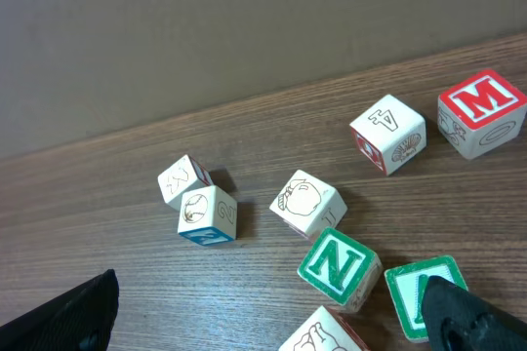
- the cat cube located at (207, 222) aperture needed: 3.9cm
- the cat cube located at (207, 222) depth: 20.2cm
